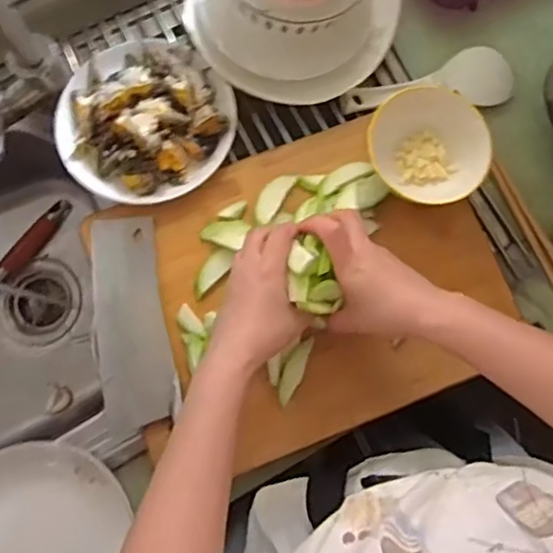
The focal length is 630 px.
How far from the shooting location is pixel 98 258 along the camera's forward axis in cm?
61.7

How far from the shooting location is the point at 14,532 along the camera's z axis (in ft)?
2.014

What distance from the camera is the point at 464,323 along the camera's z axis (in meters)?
0.489

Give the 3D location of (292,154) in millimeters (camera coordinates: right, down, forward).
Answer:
(16, -130, 649)

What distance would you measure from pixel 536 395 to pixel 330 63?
1.182 ft

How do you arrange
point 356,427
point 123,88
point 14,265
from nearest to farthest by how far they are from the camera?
point 123,88, point 356,427, point 14,265

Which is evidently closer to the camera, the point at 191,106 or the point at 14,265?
the point at 191,106

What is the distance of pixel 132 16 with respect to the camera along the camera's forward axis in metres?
0.665

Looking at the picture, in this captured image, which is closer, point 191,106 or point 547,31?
point 191,106

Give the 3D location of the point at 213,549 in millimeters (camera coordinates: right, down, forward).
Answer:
(-43, 178, 465)

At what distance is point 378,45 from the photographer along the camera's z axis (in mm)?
629

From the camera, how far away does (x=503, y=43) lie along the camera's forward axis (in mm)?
686

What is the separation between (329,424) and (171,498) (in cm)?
23.2

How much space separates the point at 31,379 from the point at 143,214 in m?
0.346

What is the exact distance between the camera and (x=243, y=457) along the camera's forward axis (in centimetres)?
63.0

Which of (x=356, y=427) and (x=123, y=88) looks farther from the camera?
(x=356, y=427)

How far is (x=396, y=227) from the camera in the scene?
0.636 metres

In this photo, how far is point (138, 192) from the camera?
60.8 cm

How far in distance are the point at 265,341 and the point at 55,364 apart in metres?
0.463

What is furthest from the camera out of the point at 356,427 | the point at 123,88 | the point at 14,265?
the point at 14,265

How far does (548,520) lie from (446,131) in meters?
0.354

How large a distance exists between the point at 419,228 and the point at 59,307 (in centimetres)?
49.9

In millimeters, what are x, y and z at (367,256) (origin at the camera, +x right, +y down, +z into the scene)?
(75, -20, 526)
